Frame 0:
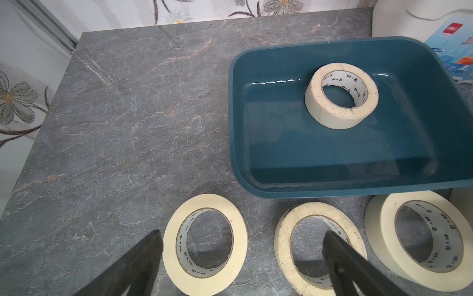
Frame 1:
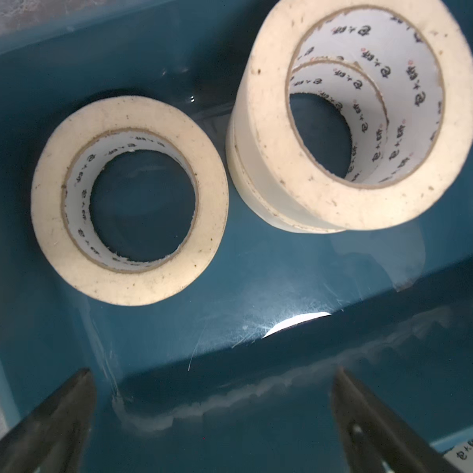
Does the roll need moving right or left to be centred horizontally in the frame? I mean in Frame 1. right
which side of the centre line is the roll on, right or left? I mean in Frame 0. right
